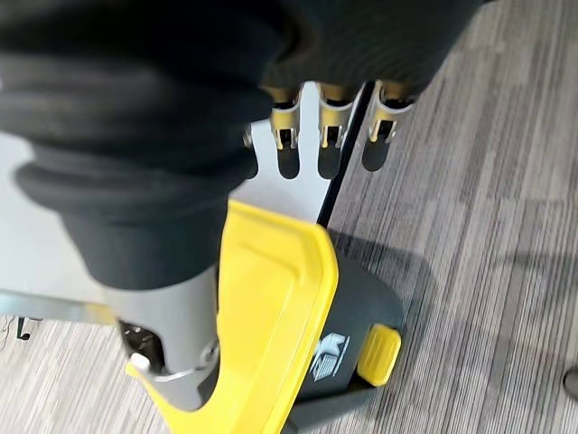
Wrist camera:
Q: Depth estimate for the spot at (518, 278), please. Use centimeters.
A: The depth is 50.3 cm.
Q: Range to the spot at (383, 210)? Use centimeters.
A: Estimated at 70.3 cm.
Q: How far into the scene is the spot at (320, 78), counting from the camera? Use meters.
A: The camera is 0.069 m from the spot at (320, 78).
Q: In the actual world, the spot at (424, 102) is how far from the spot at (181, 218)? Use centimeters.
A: Roughly 85.1 cm.
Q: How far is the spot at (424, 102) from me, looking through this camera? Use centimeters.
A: I'd estimate 73.2 cm.
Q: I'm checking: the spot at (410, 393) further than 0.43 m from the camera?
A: yep
